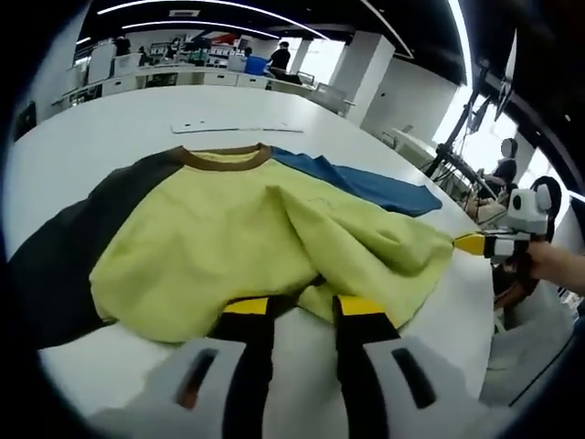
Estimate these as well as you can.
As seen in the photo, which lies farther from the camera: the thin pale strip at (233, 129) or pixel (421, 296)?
The thin pale strip at (233, 129) is the more distant one.
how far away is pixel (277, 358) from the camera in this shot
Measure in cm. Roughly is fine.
It's roughly 9 cm from the lens.
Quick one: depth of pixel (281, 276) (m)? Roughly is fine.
About 0.12 m.
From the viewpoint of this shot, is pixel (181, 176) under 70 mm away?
No.
